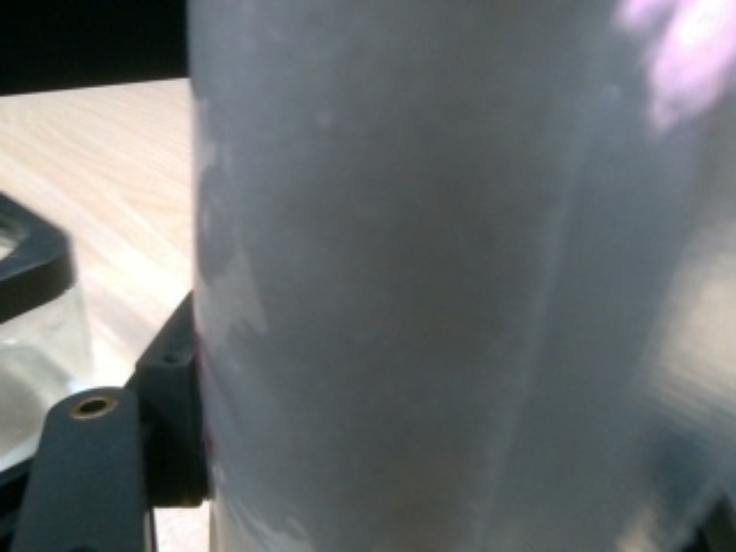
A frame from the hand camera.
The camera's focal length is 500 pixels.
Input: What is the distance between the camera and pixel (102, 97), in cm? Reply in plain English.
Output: Measured from the camera, pixel (102, 97) is 53.0 centimeters away.
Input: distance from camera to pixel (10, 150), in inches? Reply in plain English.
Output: Pixel (10, 150) sits 15.3 inches from the camera.
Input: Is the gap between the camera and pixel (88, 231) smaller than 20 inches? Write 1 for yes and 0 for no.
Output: 1
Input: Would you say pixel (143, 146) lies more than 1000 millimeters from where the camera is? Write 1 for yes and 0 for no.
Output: 0
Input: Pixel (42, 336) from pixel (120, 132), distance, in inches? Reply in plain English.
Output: From pixel (42, 336) to pixel (120, 132) it is 11.5 inches.
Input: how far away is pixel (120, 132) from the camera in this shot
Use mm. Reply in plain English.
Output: The distance from the camera to pixel (120, 132) is 459 millimeters.
